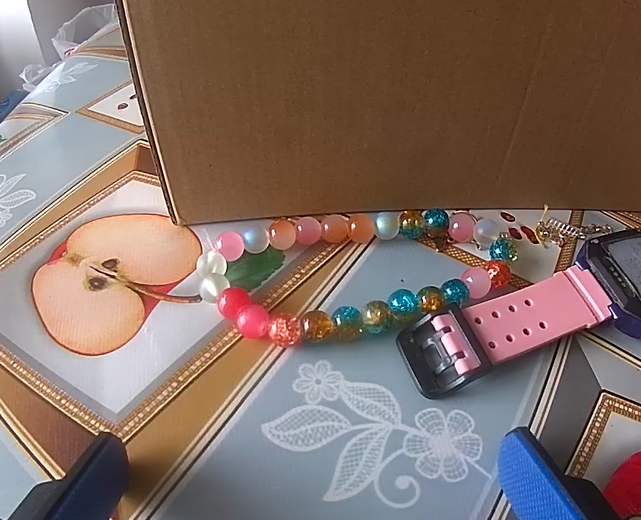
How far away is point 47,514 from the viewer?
76 mm

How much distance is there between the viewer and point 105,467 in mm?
110

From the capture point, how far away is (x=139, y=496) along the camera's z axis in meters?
0.12

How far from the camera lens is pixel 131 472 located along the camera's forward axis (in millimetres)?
129

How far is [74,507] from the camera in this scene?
0.09 meters

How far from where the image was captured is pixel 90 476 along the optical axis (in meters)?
0.10
